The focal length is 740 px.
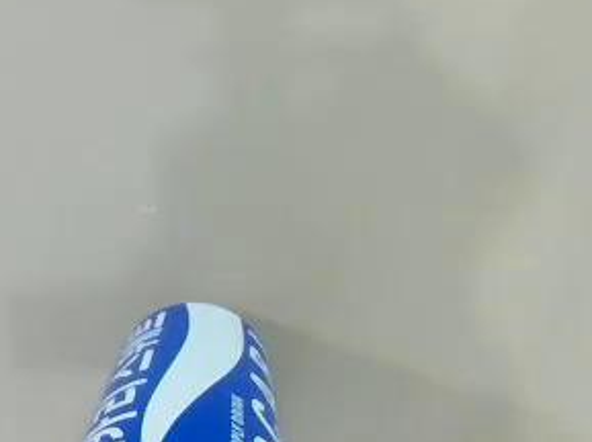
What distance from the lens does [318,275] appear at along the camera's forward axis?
243 mm

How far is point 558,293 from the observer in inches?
9.91

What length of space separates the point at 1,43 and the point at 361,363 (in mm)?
159

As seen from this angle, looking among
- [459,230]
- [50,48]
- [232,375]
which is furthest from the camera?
[459,230]

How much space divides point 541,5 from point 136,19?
132mm

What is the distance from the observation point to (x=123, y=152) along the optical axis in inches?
9.07

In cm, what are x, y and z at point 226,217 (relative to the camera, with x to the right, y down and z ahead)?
(-2.2, -0.1, 23.7)

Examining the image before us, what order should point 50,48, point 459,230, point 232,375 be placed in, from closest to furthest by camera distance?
point 232,375 → point 50,48 → point 459,230

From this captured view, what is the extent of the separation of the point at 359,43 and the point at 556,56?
6.8cm

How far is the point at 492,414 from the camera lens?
257 mm

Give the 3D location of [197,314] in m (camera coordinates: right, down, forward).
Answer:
(-0.029, 0.028, 0.222)

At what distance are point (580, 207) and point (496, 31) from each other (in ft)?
0.217

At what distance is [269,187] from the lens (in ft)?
0.776

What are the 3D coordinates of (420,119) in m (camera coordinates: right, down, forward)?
(0.041, -0.033, 0.237)

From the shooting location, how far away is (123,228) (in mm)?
234

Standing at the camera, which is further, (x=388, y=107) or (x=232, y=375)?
(x=388, y=107)

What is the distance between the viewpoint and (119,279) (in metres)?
0.237

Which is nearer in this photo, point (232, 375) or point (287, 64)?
point (232, 375)

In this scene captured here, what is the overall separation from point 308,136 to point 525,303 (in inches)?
3.74

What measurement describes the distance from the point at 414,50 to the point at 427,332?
93mm

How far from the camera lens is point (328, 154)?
0.236m

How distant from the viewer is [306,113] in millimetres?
234
